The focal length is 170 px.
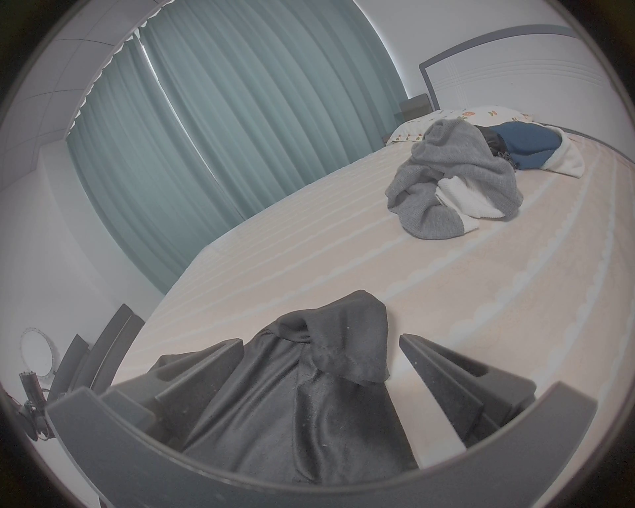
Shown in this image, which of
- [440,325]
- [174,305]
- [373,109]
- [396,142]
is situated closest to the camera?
[440,325]

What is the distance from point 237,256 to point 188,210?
1.22m

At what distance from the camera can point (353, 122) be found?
108.1cm

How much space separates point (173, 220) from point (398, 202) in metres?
1.84

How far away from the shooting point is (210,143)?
3.413 ft

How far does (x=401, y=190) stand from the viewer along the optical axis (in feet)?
0.90

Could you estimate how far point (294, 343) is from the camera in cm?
17.1

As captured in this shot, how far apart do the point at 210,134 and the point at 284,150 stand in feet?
1.98

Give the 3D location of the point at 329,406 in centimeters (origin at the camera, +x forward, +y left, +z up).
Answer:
(11.3, -1.1, -12.6)

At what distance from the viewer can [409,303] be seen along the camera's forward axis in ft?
0.52

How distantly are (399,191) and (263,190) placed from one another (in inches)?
48.95

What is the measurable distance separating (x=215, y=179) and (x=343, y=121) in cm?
110.6

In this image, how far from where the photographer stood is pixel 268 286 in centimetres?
30.7

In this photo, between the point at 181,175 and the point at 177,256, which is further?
the point at 177,256

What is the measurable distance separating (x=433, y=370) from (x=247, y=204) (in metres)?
1.51

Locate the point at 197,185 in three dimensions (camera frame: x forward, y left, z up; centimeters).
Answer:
(119.3, 99.5, 58.2)

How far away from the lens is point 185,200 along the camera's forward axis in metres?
1.24

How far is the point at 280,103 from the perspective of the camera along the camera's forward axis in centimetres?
96.3

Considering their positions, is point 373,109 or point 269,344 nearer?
point 269,344

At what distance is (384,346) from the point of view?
0.12m

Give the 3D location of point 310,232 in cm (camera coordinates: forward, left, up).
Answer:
(40.3, 1.5, 5.1)

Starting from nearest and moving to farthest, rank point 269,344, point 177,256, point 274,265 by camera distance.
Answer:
point 269,344 → point 274,265 → point 177,256
